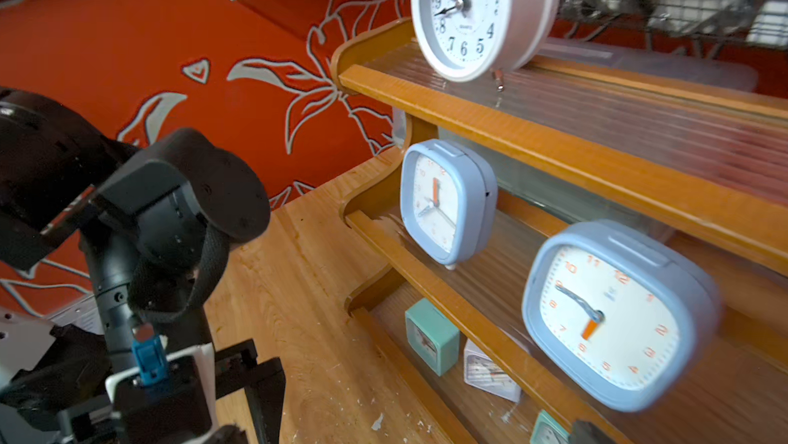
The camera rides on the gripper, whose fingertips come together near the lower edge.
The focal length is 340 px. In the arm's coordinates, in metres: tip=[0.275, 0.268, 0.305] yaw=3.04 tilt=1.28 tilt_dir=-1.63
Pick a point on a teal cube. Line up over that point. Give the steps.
Teal cube: at (432, 342)
Where the gripper would land: below the picture
Error right in the picture: about -0.007 m
Error up in the picture: about 0.165 m
Picture right, in the arm's axes = (cos(yaw), sin(yaw)) = (cos(3.04), sin(3.04)) = (-0.995, 0.101)
Picture up, in the arm's axes = (-sin(yaw), cos(yaw)) = (-0.101, -0.995)
Move = error right * picture right + error up * picture up = -0.007 * (-0.995, 0.101) + 0.165 * (-0.101, -0.995) = (-0.010, -0.165) m
Target = tip + move = (0.275, 0.268) + (-0.010, -0.165) = (0.265, 0.103) m
Length of the move = sqrt((-0.010)^2 + (-0.165)^2) = 0.165 m
Lined up to begin with (within 0.02 m)? 0.165 >= 0.02, so no
